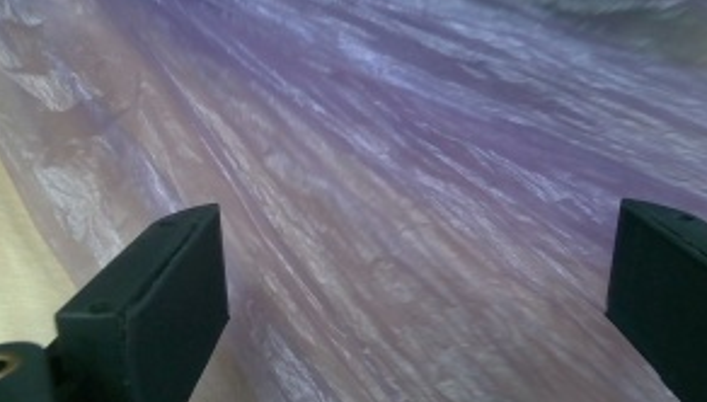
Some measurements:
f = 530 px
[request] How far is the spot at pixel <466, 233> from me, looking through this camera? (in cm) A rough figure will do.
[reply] It's about 15 centimetres away.
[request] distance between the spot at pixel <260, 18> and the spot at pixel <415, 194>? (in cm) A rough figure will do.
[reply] My estimate is 9 centimetres.
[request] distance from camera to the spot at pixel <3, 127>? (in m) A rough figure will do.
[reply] It's roughly 0.16 metres from the lens.
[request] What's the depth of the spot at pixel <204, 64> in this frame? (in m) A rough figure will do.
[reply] Close to 0.17 metres.
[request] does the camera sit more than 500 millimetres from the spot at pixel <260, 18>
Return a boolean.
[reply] False
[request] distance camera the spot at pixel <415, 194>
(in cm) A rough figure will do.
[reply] Estimated at 16 centimetres.
